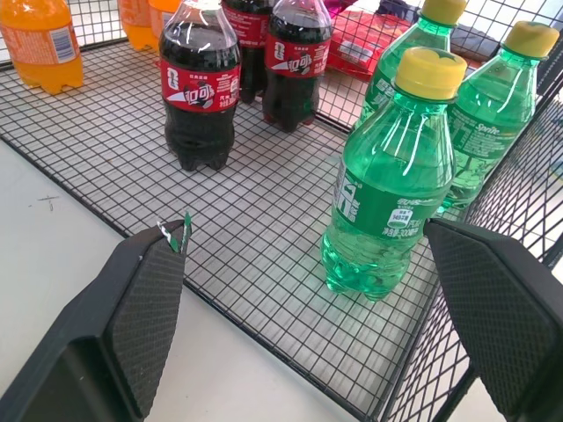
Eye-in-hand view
Looking through the camera, the surface at [56, 230] is about 25.3 centimeters away.
From the viewpoint of this photo, the surface at [193, 261] is 25.3 centimeters away.
From where the picture was taken, the surface at [21, 28] is about 30.9 centimeters away.
